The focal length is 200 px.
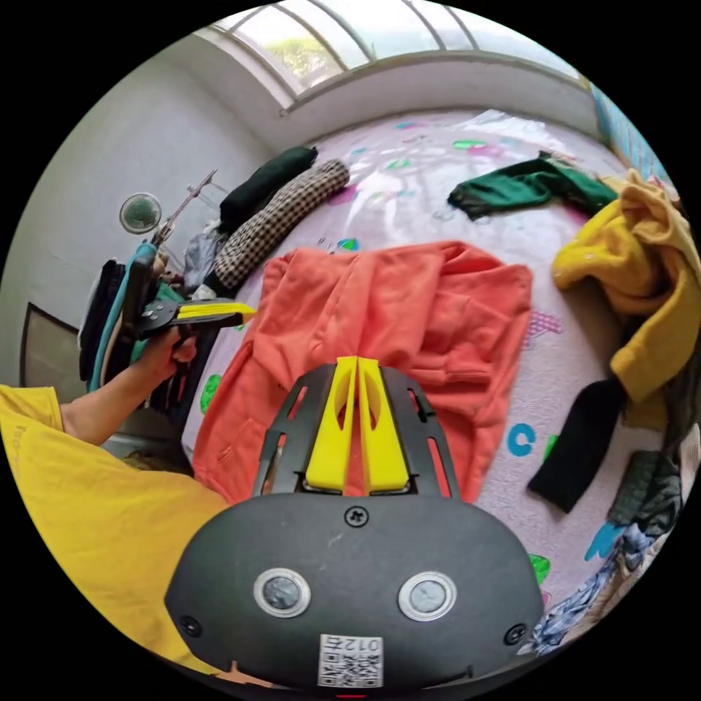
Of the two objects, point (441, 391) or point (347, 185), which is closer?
point (441, 391)

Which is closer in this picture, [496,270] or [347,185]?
[496,270]

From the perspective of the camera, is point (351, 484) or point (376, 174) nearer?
point (351, 484)

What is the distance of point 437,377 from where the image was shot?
228 mm

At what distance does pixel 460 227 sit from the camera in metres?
0.309

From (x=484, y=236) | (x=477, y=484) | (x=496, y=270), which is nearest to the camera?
(x=477, y=484)

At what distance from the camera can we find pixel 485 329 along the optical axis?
0.699 feet

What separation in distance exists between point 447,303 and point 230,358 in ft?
1.559

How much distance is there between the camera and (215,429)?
0.380 m

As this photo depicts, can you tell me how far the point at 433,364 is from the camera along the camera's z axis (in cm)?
23.6

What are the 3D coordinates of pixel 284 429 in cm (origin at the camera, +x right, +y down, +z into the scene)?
(-2.6, 2.8, 7.3)

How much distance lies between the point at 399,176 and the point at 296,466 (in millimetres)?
686

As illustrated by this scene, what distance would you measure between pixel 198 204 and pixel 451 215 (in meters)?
1.766

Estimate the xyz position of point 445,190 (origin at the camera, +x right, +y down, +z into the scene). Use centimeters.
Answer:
(21.8, -38.3, 35.3)

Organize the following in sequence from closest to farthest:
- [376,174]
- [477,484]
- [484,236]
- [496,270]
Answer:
[477,484]
[496,270]
[484,236]
[376,174]

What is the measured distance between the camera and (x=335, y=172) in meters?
0.469

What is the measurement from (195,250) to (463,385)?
1275mm

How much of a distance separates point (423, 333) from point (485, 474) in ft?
0.630

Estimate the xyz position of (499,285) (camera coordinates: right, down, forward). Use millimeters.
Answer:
(196, -93, 222)

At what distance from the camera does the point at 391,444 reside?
0.070m

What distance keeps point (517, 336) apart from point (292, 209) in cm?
61.9

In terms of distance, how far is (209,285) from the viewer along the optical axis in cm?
53.8

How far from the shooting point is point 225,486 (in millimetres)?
320
